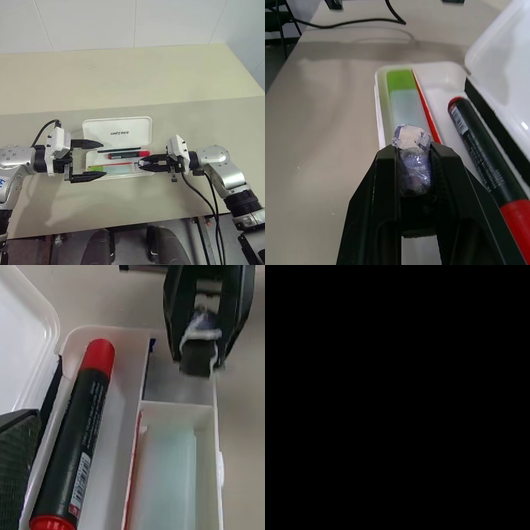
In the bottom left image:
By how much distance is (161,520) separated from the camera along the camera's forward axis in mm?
182

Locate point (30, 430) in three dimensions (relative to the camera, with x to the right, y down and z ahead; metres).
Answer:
(-0.023, 0.008, 0.098)

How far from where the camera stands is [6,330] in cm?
22.5

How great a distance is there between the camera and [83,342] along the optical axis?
27.2cm

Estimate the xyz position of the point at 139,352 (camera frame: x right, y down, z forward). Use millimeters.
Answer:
(4, -28, 262)

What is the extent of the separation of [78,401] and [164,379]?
0.057 meters

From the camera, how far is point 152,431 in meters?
0.219

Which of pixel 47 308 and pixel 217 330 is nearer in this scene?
pixel 217 330

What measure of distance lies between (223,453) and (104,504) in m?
0.068

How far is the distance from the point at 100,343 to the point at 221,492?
11.6 centimetres

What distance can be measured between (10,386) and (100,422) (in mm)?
48

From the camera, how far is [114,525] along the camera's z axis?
18.1cm

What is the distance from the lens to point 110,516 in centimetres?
18.4

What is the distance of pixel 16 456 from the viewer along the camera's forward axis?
0.089 meters

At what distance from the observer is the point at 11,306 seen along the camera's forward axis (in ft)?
0.768

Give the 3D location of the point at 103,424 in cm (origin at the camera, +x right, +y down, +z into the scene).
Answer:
(-1.5, 1.4, 22.4)

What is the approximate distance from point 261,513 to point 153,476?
5.2 cm

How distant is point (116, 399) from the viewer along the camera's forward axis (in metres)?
0.236

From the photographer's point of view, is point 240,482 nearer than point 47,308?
Yes

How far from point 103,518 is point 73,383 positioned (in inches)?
3.61
